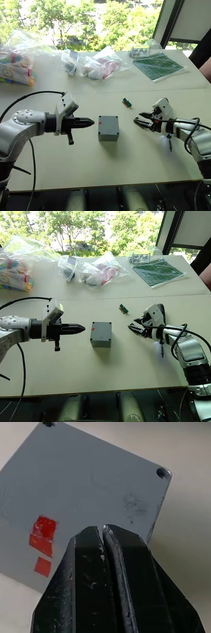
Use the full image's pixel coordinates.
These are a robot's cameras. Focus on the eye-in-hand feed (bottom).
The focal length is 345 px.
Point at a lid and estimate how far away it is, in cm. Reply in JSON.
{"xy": [89, 478], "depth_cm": 17.1}
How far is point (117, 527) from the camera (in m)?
0.09
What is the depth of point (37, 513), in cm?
15.3
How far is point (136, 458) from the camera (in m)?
0.18
